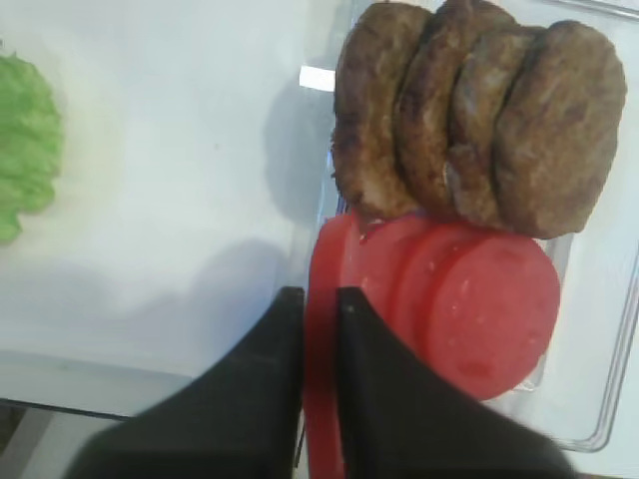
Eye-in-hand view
> Point to a red tomato slice, then give the depth in inches. Answer 'skip' if you can't see it.
(322,379), 4.3 inches
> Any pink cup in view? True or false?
false
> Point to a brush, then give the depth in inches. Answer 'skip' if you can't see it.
skip
> I need to know if the spot at pixel (275,195) is closer than 6 inches to the camera. True or false?
false
> How far away from the viewer does the spot at pixel (292,186) sit?
9.4 inches, roughly.
